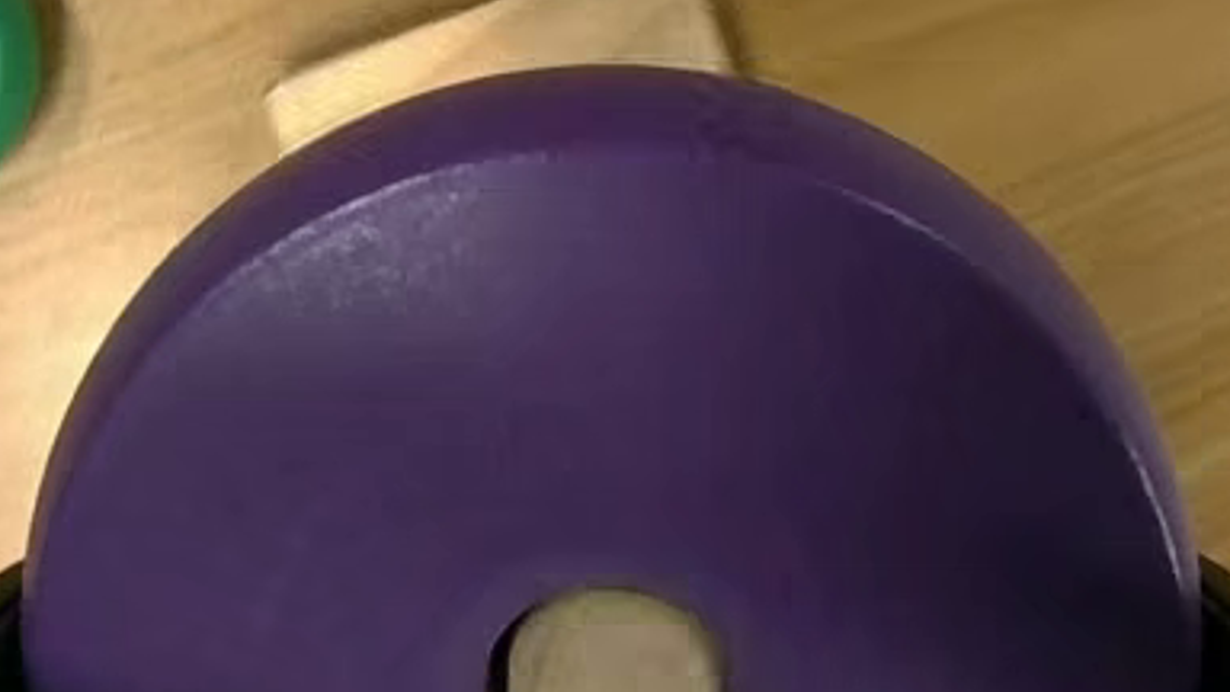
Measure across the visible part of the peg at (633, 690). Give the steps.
True size ≈ 1.3 cm
Endpoints: (504, 690), (722, 690)
Apparent size = 722 − 504 = 218 px
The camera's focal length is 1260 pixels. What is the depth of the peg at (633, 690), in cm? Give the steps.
Distance = focal length × true size ÷ apparent size = 1260 × 1.3 ÷ 218 = 7.5 cm
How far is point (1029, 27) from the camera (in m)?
0.27
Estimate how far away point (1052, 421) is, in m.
0.07
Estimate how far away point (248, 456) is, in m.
0.07
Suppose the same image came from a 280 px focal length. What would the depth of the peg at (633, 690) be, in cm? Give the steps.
Distance = focal length × true size ÷ apparent size = 280 × 1.3 ÷ 218 = 1.7 cm
